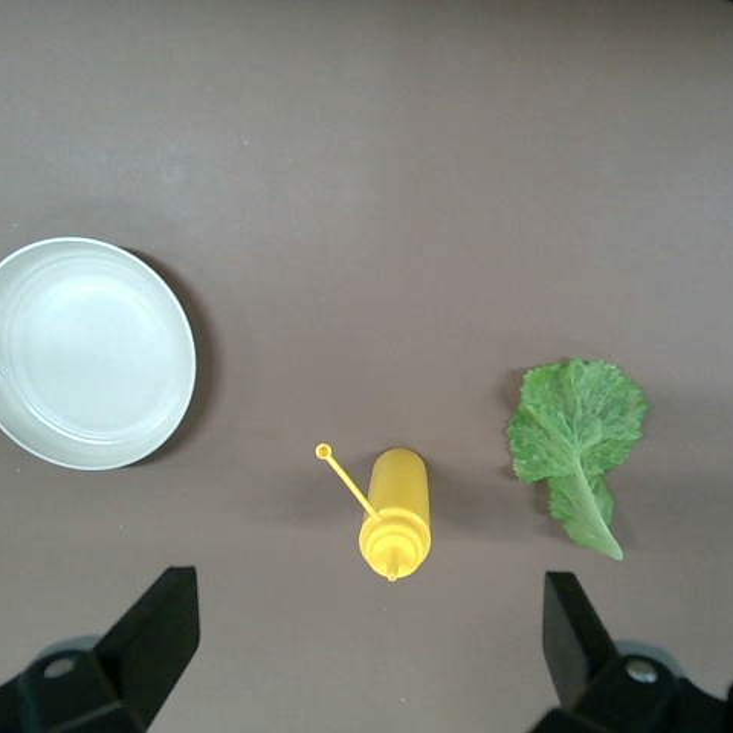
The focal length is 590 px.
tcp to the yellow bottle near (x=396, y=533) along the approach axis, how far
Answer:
Approximately 21.1 cm.
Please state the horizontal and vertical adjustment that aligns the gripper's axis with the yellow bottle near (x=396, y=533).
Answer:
Right 0.1 cm and down 7.1 cm.
